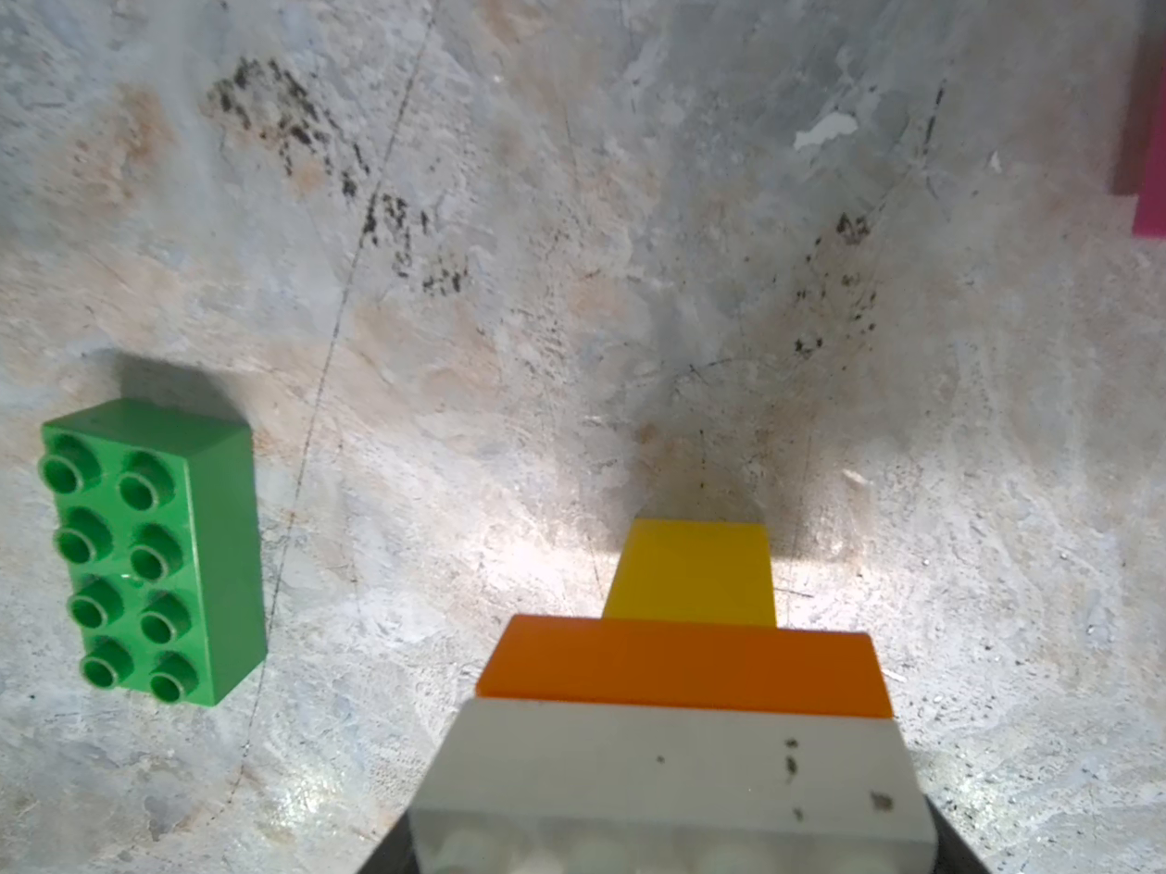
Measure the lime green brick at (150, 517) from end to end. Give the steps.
Real span: about 6.7 cm
Edge pixels: (141, 402), (165, 701)
Span in the image = sqrt((165 - 141)^2 + (701 - 402)^2) = 300 px
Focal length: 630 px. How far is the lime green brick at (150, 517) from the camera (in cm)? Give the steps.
Depth = focal length * real span / span in the image = 630 * 6.7 / 300 = 14.1 cm
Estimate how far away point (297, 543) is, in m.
0.158
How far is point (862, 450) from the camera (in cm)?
13.8
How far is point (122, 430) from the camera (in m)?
0.134
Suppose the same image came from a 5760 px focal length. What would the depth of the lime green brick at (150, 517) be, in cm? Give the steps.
Depth = focal length * real span / span in the image = 5760 * 6.7 / 300 = 128.6 cm
